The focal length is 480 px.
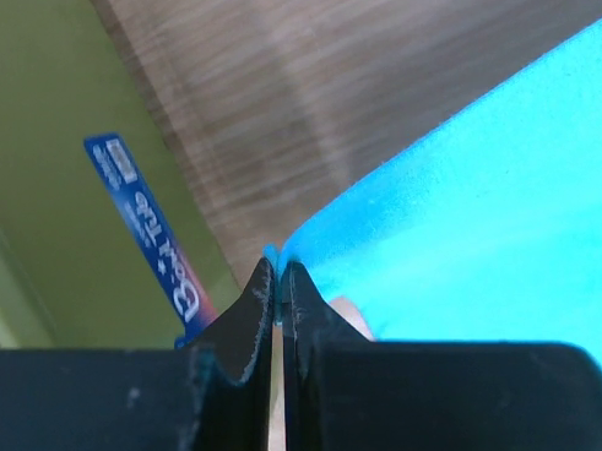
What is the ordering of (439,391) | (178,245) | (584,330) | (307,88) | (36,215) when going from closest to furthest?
(439,391) → (36,215) → (178,245) → (307,88) → (584,330)

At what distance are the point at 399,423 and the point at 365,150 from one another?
0.752ft

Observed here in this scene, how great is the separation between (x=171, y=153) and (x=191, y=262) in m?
0.08

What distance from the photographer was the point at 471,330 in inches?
11.33

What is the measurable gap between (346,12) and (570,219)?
155 mm

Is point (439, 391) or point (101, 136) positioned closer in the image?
point (439, 391)

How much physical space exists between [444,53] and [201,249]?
0.502 ft

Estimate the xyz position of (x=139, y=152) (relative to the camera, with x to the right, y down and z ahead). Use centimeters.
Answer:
(-7.5, -3.4, 22.2)

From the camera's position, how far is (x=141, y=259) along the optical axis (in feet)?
0.62

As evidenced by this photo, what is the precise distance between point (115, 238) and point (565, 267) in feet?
0.76

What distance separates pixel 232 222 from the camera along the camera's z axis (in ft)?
0.93

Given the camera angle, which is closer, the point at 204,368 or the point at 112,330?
the point at 204,368

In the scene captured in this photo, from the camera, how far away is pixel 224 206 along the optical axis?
0.28m

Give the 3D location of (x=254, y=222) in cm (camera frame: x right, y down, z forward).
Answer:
(-2.7, -0.2, 28.0)

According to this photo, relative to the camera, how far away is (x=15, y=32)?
0.17m

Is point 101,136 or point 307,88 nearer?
point 101,136

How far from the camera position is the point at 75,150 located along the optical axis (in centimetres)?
17.7

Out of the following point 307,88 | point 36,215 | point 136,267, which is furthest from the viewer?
point 307,88

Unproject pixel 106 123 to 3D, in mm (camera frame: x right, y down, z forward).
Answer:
(-85, -44, 206)

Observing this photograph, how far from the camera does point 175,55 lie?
0.26 meters

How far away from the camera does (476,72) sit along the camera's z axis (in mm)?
230

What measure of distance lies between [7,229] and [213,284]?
0.393ft

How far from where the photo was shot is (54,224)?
0.488 feet
